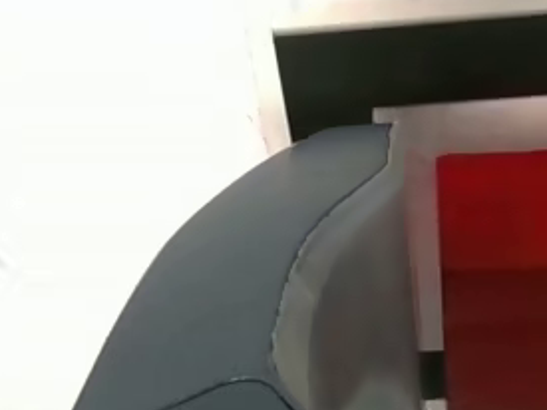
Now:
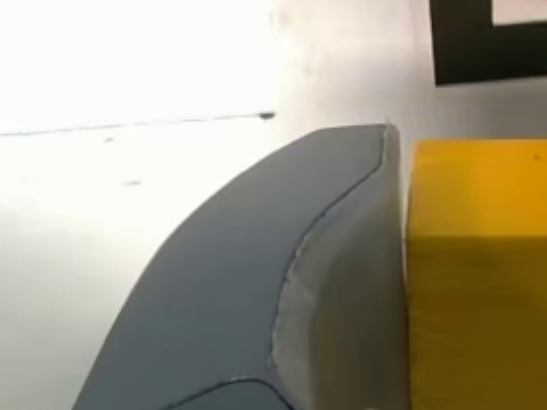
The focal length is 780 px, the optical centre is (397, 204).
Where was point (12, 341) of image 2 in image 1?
out of view
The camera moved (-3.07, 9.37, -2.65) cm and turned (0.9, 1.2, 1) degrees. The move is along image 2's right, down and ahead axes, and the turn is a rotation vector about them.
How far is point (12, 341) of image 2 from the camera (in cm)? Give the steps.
Match in image 1: out of view, so can't triangulate
Estimated depth ≈ 28.9 cm
